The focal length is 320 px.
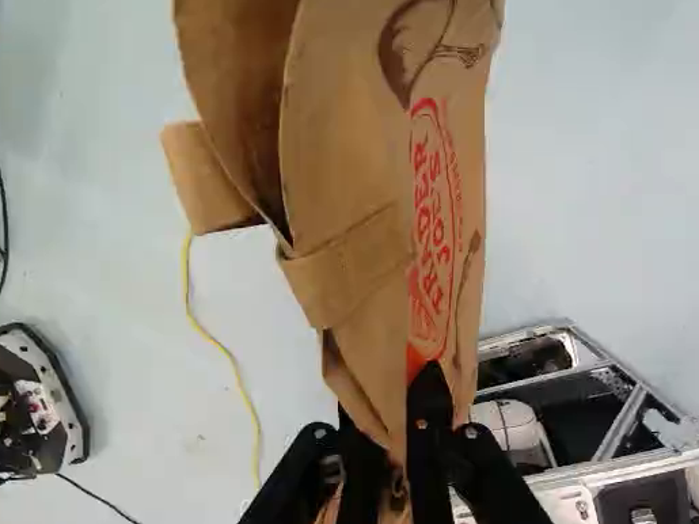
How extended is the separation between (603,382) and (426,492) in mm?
664

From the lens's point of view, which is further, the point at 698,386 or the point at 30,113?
the point at 30,113

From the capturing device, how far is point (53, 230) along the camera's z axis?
1156 millimetres

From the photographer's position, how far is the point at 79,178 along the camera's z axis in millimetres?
1100

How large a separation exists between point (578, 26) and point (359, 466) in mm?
1021

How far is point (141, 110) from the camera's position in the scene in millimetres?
1015

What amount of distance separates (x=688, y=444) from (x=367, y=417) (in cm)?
50.3

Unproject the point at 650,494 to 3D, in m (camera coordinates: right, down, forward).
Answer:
(0.425, 0.329, 0.367)

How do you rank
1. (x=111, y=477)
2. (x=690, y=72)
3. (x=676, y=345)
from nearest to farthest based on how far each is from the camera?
(x=690, y=72) < (x=676, y=345) < (x=111, y=477)

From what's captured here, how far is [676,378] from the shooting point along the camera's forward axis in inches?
30.29

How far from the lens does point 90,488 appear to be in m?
1.32

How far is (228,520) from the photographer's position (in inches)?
47.13

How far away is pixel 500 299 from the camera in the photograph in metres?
0.87

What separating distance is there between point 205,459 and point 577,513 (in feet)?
4.00

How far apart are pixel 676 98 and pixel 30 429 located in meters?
2.10

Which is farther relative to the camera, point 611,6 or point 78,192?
point 78,192

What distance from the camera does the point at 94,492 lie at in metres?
1.32

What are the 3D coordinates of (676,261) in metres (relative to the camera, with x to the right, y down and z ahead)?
(0.854, -0.008, 0.738)

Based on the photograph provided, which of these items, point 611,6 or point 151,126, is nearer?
point 611,6

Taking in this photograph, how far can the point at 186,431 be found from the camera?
1.17 meters

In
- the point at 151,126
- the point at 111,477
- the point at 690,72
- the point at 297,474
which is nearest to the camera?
the point at 297,474

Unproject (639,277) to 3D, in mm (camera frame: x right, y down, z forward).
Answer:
(774, 37, 766)

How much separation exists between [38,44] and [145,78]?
0.36 m
